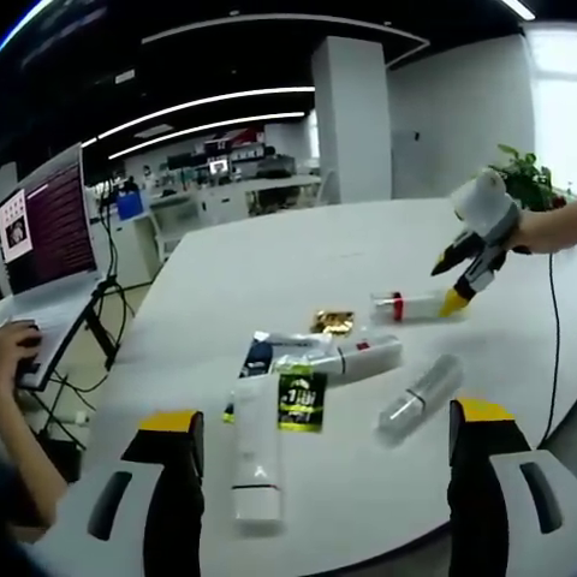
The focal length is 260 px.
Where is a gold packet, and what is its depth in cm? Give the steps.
Position in the image: (337, 323)
Opposite edges: (313, 322), (353, 324)
Size in the image = sqrt((353 - 313)^2 + (324 - 322)^2) = 40 px
True size: about 6.4 cm
Depth = focal length * true size / size in the image = 260 * 6.4 / 40 = 41.6 cm
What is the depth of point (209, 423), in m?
0.253
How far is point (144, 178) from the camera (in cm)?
448.9
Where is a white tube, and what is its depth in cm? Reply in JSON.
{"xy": [257, 495], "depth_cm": 16.0}
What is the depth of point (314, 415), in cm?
26.2
